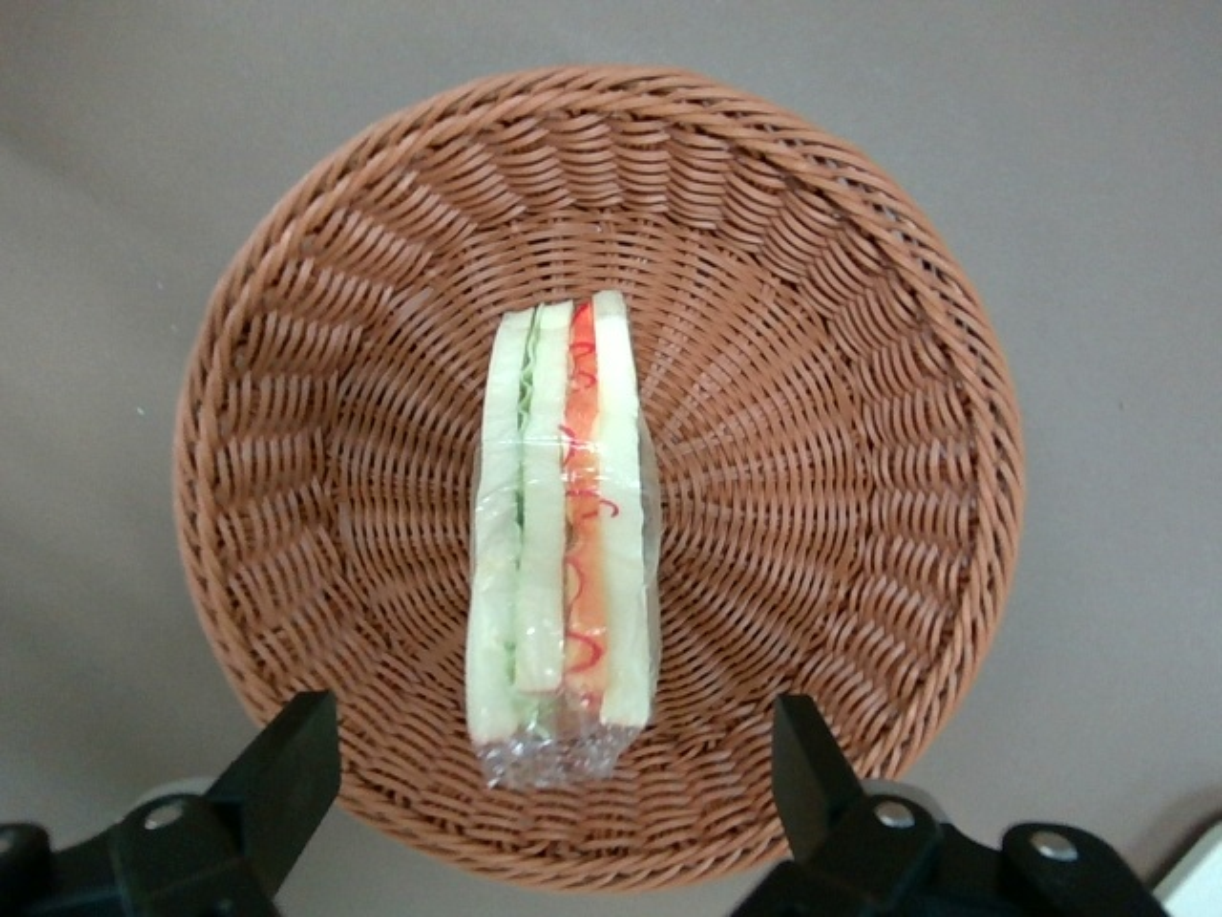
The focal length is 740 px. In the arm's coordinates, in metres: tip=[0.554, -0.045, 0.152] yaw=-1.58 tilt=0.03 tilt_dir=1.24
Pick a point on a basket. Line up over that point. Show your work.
Basket: pixel (839, 476)
Spot straight below the gripper: (571, 652)
Offset right in the image ~ 0.097 m
Offset up in the image ~ 0.028 m
Image right, in the arm's axes = (cos(yaw), sin(yaw)) = (cos(-1.58), sin(-1.58)) = (-0.009, -1.000)
Image up, in the arm's axes = (-sin(yaw), cos(yaw)) = (1.000, -0.009)
Move = offset right * image right + offset up * image up = 0.097 * (-0.009, -1.000) + 0.028 * (1.000, -0.009) = (0.027, -0.097) m
Goal = tip + move = (0.554, -0.045) + (0.027, -0.097) = (0.581, -0.142) m
Length of the move = sqrt(0.027**2 + (-0.097)**2) = 0.101 m
Lined up before moving (within 0.02 m)? 0.101 >= 0.02, so no
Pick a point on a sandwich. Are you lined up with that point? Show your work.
Sandwich: pixel (566, 526)
Spot straight below the gripper: (571, 652)
Offset right in the image ~ -0.003 m
Offset up in the image ~ 0.027 m
Image right, in the arm's axes = (cos(yaw), sin(yaw)) = (cos(-1.58), sin(-1.58)) = (-0.009, -1.000)
Image up, in the arm's axes = (-sin(yaw), cos(yaw)) = (1.000, -0.009)
Move = offset right * image right + offset up * image up = -0.003 * (-0.009, -1.000) + 0.027 * (1.000, -0.009) = (0.027, 0.003) m
Goal = tip + move = (0.554, -0.045) + (0.027, 0.003) = (0.581, -0.042) m
Length of the move = sqrt(0.027**2 + 0.003**2) = 0.027 m
Lined up (within 0.02 m)? 0.027 >= 0.02, so no
